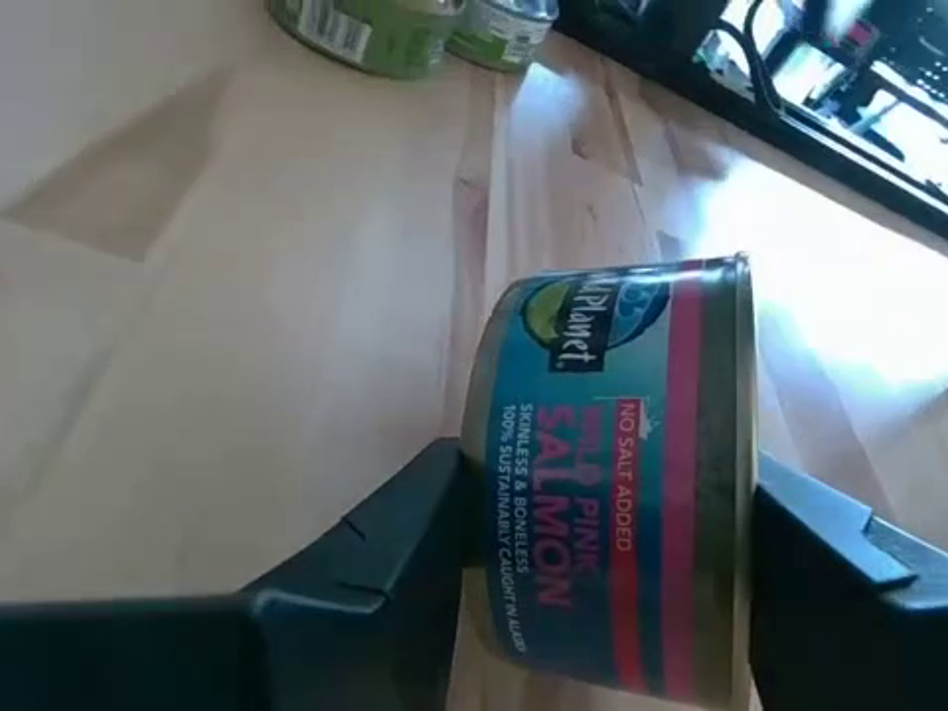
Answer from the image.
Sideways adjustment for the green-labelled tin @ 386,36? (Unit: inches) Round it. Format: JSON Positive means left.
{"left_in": 3}
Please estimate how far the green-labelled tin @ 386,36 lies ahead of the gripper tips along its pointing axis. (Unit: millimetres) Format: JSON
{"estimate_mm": 208}
